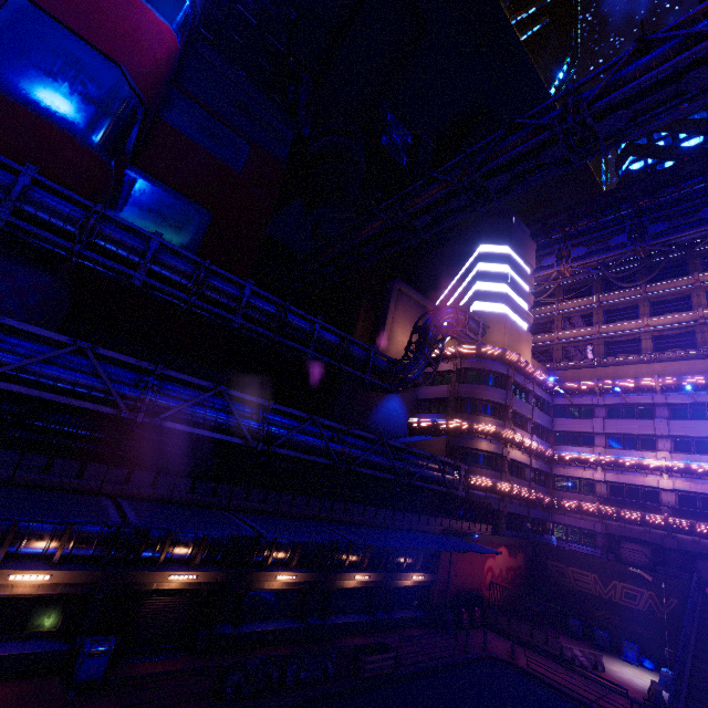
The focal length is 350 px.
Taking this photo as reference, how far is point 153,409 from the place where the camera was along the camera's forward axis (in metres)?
13.6

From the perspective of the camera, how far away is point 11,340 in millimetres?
12016

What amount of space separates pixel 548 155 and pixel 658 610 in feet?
105

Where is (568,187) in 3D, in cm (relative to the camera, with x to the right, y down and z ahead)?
(4410, -3430, 7294)

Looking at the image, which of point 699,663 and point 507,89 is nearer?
point 699,663

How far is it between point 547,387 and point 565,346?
13450 millimetres

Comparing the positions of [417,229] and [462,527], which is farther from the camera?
[462,527]

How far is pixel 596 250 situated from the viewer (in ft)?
148

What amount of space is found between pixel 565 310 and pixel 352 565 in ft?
153

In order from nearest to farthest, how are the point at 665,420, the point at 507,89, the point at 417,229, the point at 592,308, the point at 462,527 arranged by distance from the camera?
1. the point at 417,229
2. the point at 462,527
3. the point at 665,420
4. the point at 592,308
5. the point at 507,89

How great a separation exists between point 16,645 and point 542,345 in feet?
186

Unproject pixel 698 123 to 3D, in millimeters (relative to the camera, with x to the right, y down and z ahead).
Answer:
(62178, -41619, 63875)

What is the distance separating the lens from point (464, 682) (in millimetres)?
17609

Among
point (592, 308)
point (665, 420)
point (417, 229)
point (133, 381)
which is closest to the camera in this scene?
point (133, 381)

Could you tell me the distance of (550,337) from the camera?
167ft

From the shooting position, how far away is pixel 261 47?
47.5m

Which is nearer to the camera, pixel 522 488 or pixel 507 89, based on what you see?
pixel 522 488

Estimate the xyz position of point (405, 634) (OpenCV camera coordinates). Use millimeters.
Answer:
(3092, 16859, 21281)

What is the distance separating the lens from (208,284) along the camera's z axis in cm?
1908

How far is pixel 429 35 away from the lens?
52688 millimetres

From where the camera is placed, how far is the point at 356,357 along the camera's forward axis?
25.3 m

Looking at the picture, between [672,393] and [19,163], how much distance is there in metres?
49.8

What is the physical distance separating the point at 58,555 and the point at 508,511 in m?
31.8
